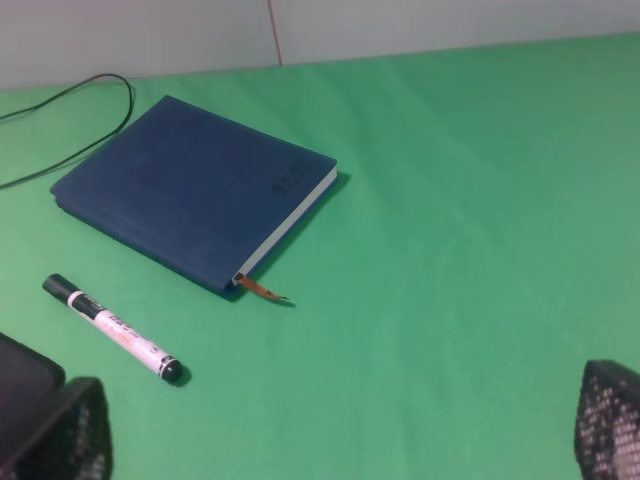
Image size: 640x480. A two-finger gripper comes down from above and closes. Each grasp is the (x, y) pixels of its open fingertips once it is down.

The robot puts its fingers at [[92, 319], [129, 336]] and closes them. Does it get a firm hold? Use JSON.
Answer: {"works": false, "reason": "too_narrow"}

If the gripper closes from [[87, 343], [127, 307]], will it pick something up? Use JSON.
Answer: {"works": true}

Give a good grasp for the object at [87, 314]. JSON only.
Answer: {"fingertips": [[90, 345], [130, 310]]}

